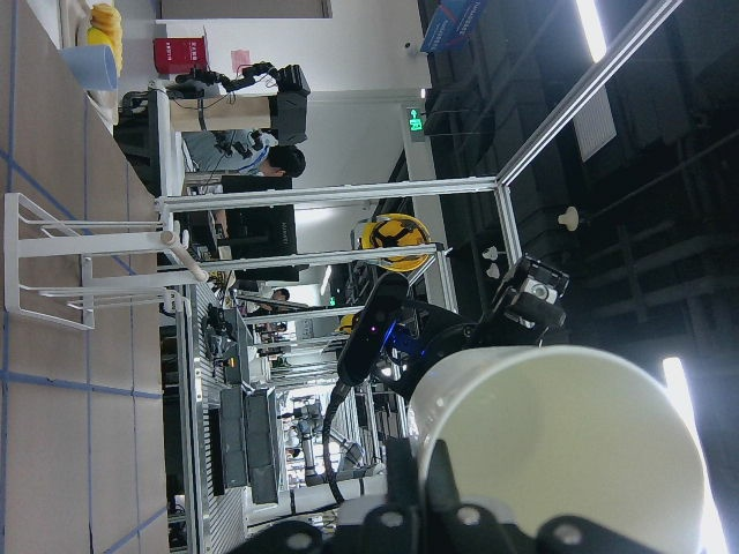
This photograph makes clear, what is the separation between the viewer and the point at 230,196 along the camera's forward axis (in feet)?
4.332

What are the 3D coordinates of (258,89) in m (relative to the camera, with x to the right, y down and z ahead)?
(-0.470, -0.778, 2.197)

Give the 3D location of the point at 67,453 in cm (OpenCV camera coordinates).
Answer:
(-38.9, 22.2, 68.1)

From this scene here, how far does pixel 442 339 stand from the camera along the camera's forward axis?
1.103 feet

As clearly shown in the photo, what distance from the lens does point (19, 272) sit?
56.9 centimetres

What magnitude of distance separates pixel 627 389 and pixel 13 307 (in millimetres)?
604

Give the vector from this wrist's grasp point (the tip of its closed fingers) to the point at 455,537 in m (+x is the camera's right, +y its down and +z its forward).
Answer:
(0.004, -0.006, -0.053)

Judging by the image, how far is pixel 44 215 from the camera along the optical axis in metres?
0.658

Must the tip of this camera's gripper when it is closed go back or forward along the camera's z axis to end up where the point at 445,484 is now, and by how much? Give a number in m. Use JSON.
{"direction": "back", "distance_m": 0.031}

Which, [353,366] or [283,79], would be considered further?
[283,79]

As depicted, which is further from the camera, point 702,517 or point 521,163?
point 521,163

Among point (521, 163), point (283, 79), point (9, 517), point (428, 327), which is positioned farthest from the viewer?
point (283, 79)

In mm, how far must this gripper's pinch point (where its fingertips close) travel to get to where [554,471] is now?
60

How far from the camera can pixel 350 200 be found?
1.393m

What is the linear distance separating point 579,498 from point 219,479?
6.221 feet

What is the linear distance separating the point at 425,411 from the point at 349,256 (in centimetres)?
182.9

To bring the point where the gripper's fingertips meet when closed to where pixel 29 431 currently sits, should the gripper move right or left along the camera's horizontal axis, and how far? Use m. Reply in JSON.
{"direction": "left", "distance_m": 0.390}

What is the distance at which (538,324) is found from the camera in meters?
0.271

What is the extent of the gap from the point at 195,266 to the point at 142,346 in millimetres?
456

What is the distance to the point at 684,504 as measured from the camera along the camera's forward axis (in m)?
0.164

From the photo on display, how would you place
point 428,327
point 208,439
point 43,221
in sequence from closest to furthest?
point 428,327 < point 43,221 < point 208,439

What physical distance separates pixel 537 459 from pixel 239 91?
7.340 ft

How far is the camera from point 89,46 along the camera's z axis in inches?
35.82

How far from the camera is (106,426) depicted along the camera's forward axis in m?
0.838

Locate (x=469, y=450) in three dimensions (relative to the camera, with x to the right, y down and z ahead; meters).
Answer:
(0.035, 0.063, 0.195)

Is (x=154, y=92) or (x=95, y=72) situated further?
(x=154, y=92)

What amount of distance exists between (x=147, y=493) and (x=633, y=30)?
1215mm
